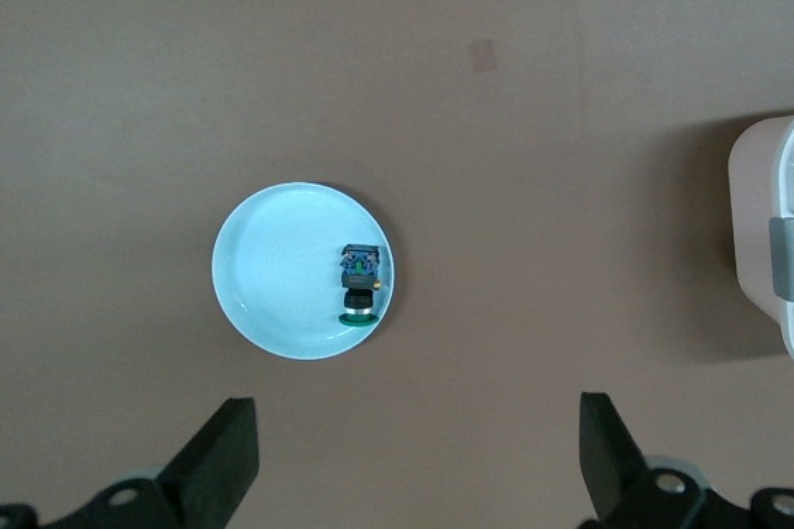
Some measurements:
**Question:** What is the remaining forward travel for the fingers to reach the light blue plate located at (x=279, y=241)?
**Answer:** 39.6 centimeters

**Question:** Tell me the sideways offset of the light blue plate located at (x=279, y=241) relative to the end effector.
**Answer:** Left by 17.1 centimeters

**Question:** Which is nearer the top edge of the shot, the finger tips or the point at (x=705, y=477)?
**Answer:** The finger tips

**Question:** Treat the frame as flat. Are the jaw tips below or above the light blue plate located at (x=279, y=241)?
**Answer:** Below

